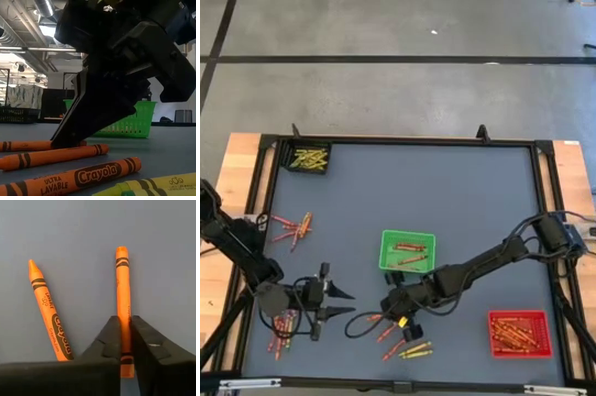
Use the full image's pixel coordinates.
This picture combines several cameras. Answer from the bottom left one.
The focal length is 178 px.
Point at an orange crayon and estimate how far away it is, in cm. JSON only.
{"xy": [122, 293], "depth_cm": 10.5}
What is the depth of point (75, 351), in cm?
10.1
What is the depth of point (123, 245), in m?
0.122
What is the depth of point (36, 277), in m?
0.109
